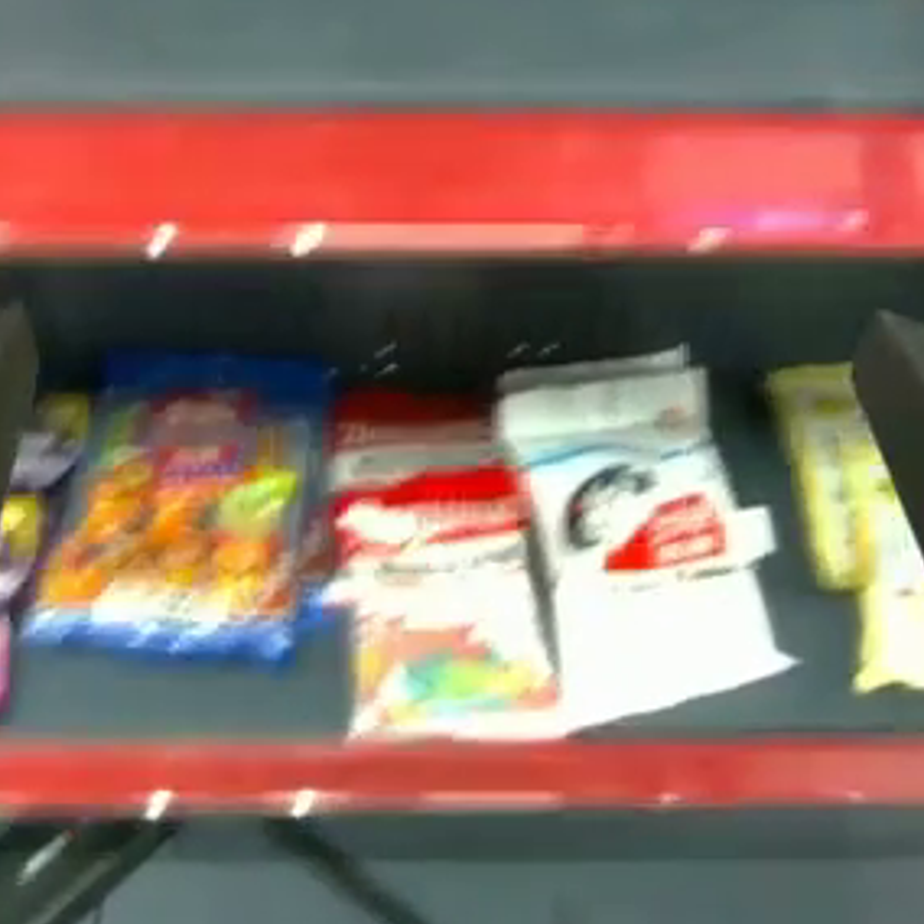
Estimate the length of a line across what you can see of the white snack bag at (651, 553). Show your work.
True size ~ 21.1 cm
Edge pixels: (611, 379), (686, 699)
Apparent size = sqrt((686 - 611)**2 + (699 - 379)**2) = 329 px
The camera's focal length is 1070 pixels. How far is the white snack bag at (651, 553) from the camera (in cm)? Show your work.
Distance = focal length * true size / apparent size = 1070 * 21.1 / 329 = 68.6 cm
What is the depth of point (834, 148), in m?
0.316
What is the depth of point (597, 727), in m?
0.624
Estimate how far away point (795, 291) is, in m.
0.757
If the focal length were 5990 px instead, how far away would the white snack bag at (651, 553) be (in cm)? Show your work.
Distance = focal length * true size / apparent size = 5990 * 21.1 / 329 = 384.2 cm
